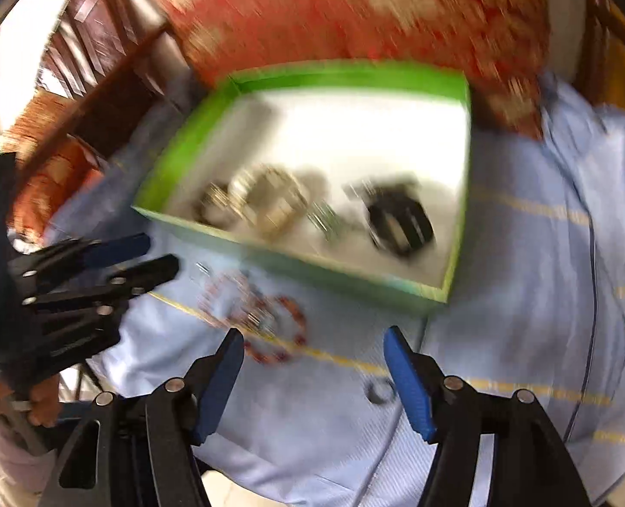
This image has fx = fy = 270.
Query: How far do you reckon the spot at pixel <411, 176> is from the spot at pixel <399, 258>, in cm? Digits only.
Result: 8.2
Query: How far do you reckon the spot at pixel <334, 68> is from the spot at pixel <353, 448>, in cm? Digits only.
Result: 33.1
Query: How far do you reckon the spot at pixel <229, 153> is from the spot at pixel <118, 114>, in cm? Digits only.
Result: 18.3
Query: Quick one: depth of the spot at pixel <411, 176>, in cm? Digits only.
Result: 22.5
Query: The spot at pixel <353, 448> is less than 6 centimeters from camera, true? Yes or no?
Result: no
